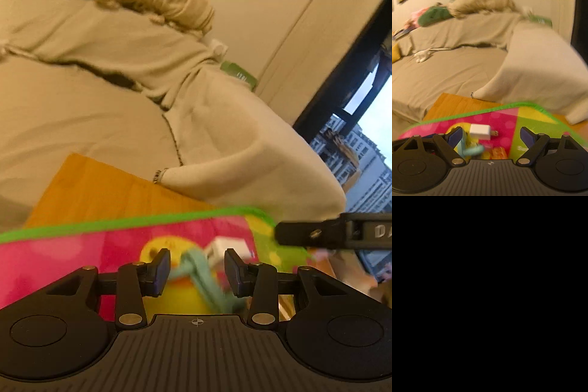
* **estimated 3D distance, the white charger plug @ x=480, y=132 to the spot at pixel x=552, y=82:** 7.2 inches
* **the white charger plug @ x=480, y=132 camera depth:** 8.3 inches
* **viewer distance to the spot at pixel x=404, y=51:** 37.4 inches
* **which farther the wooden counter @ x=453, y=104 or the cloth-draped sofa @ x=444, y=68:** the cloth-draped sofa
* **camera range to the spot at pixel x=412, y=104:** 18.2 inches
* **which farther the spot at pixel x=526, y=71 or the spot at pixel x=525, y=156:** the spot at pixel x=526, y=71
